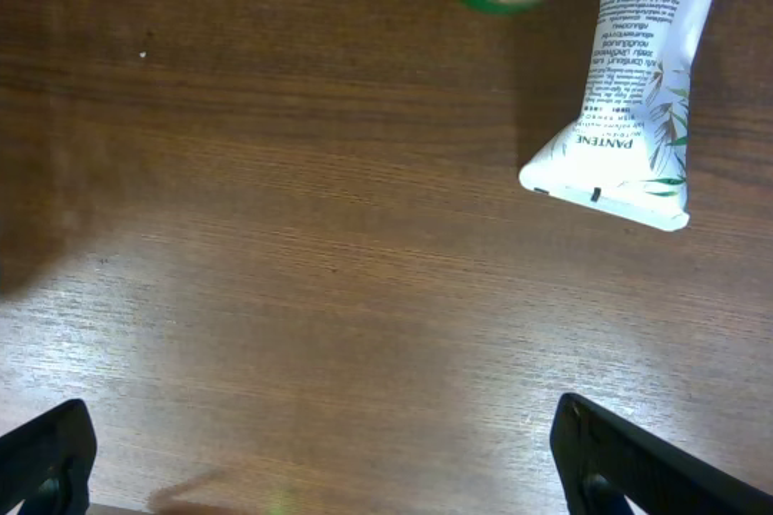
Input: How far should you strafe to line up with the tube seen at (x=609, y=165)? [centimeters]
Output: Right 12.6 centimeters.
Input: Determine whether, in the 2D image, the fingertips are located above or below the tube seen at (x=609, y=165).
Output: Below.
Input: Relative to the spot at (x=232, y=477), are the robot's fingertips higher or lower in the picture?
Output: Higher.
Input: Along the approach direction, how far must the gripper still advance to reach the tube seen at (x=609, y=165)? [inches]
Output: 5.2 inches.
